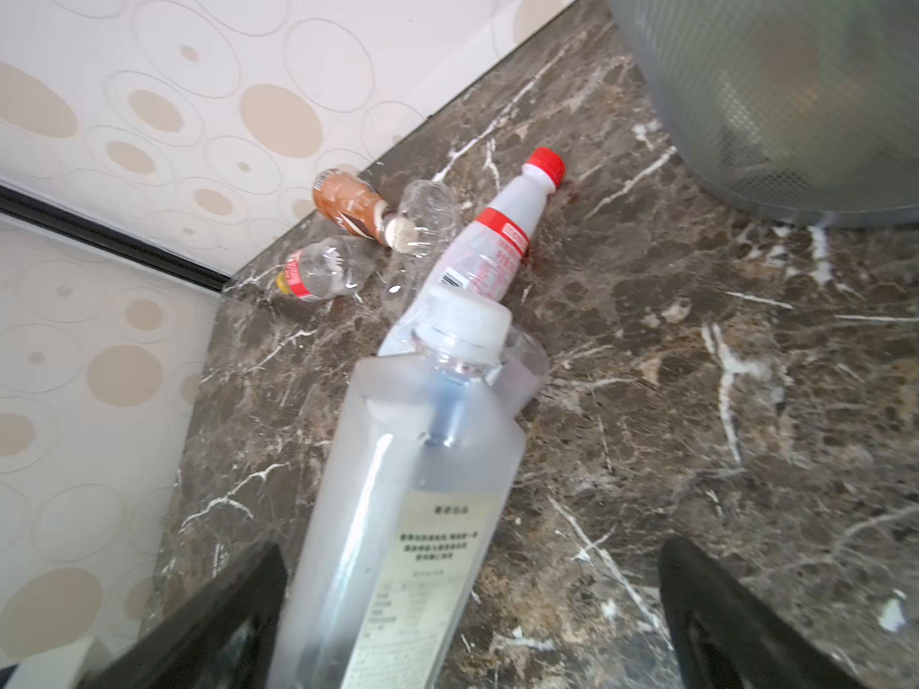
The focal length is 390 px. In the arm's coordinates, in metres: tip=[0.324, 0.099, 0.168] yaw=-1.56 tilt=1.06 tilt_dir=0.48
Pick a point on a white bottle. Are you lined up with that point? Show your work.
White bottle: pixel (427, 441)
Where the gripper would land if it went straight down: (652, 540)
Error right in the image ≈ -0.012 m
Error up in the image ≈ 0.028 m
Image right, in the arm's axes = (cos(yaw), sin(yaw)) = (cos(-1.56), sin(-1.56)) = (0.011, -1.000)
Image up, in the arm's axes = (-sin(yaw), cos(yaw)) = (1.000, 0.011)
Move = error right × image right + error up × image up = -0.012 × (0.011, -1.000) + 0.028 × (1.000, 0.011) = (0.028, 0.012) m
Goal = tip + move = (0.324, 0.099) + (0.028, 0.012) = (0.352, 0.111) m
Distance to move = √(0.028² + 0.012²) = 0.030 m
Lined up (within 0.02 m)? 0.030 ≥ 0.02, so no
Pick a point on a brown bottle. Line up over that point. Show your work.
Brown bottle: pixel (346, 200)
Where the gripper would land if it went straight down: (652, 540)
Error right in the image ≈ -0.248 m
Error up in the image ≈ 0.315 m
Image right, in the arm's axes = (cos(yaw), sin(yaw)) = (cos(-1.56), sin(-1.56)) = (0.011, -1.000)
Image up, in the arm's axes = (-sin(yaw), cos(yaw)) = (1.000, 0.011)
Move = error right × image right + error up × image up = -0.248 × (0.011, -1.000) + 0.315 × (1.000, 0.011) = (0.312, 0.251) m
Goal = tip + move = (0.324, 0.099) + (0.312, 0.251) = (0.636, 0.350) m
Distance to move = √(0.312² + 0.251²) = 0.400 m
Lined up already (within 0.02 m)? 0.400 ≥ 0.02, so no
